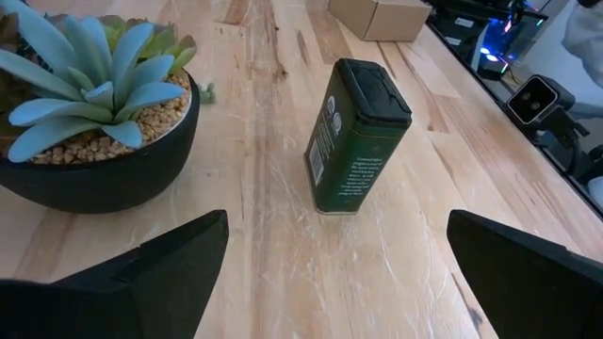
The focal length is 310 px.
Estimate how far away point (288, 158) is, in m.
0.24
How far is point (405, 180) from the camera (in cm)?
25.4
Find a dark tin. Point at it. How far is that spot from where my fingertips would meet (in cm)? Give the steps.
Where the fingertips would meet: pixel (332, 226), depth ~ 11.0 cm
Dark tin: pixel (356, 137), depth ~ 16.2 cm
Forward = object depth - fingertip depth = 16.2 - 11.0 = 5.2 cm
Right of the fingertips ~ 1.8 cm
Down from the fingertips ~ -3.8 cm
Straight-line distance = sqrt(forward**2 + right**2 + down**2) = sqrt(5.2**2 + 1.8**2 + (-3.8)**2) = 6.7 cm
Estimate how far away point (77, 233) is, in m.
0.16
